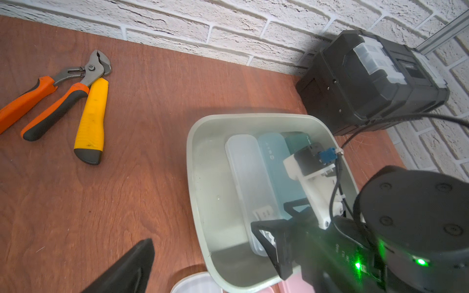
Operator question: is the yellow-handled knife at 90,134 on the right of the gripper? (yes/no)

no

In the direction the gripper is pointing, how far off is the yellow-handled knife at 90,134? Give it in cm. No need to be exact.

~17 cm

